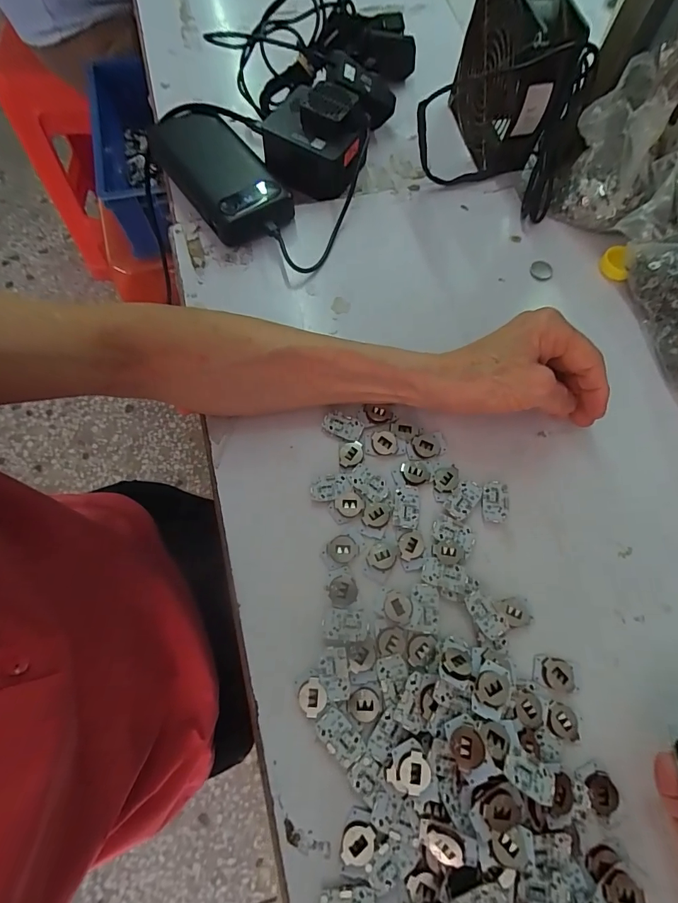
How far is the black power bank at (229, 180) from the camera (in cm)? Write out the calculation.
Endpoints: (167, 119), (265, 234)
True size ≈ 13.9 cm
Size in the image = √((265 - 167)² + (234 - 119)²) = 151 px
Focal length ≈ 420 px
Distance from the camera = focal length × true size / size in the image = 420 × 13.9 / 151 = 38.7 cm
